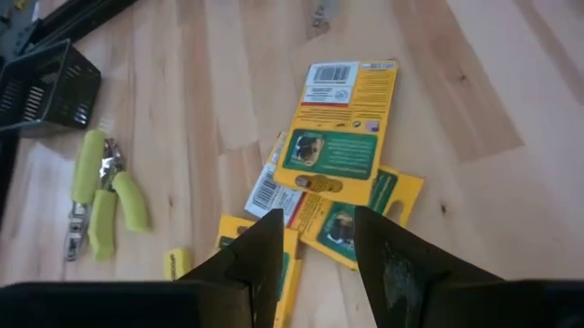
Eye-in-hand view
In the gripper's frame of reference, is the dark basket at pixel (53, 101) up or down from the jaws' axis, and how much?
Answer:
11mm up in the wrist view.
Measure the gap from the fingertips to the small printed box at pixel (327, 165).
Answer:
About 97mm.
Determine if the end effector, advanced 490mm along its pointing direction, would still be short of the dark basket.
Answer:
No.
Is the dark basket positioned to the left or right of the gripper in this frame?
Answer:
I'd say left.
